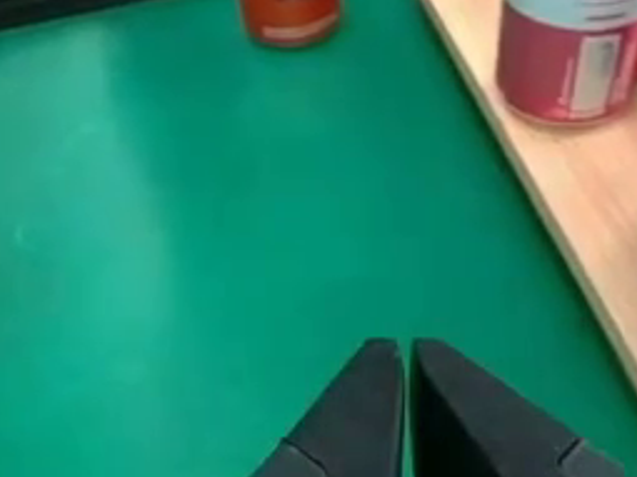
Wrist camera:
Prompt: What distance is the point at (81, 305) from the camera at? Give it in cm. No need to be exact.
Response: 39 centimetres

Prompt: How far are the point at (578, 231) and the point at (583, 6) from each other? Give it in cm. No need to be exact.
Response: 9 centimetres

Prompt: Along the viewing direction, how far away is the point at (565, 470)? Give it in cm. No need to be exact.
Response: 7 centimetres

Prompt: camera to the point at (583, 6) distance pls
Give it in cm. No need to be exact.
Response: 32 centimetres

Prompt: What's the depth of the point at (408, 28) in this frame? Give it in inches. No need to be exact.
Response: 20 inches

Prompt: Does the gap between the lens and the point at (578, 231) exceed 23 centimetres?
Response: Yes

